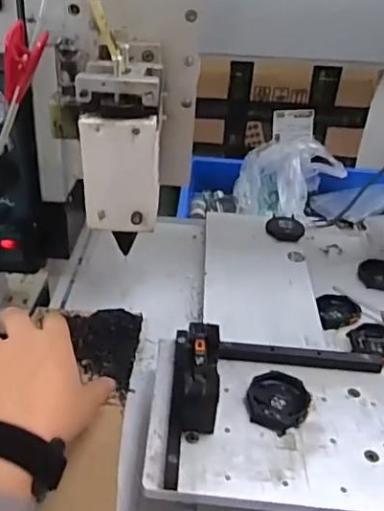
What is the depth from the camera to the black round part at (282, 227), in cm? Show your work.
Opposite edges: (265, 228), (305, 230)
Real span parallel to the image plane ≈ 5.1 cm
Span in the image = √((305 - 265)² + (230 - 228)²) = 40 px
Focal length ≈ 540 px
Distance = focal length × real span / span in the image = 540 × 5.1 / 40 = 68.8 cm
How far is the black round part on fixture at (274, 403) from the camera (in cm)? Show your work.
Opposite edges: (247, 388), (307, 417)
Real span parallel to the image plane ≈ 5.3 cm
Span in the image = √((307 - 247)² + (417 - 388)²) = 67 px
Distance = focal length × real span / span in the image = 540 × 5.3 / 67 = 42.7 cm
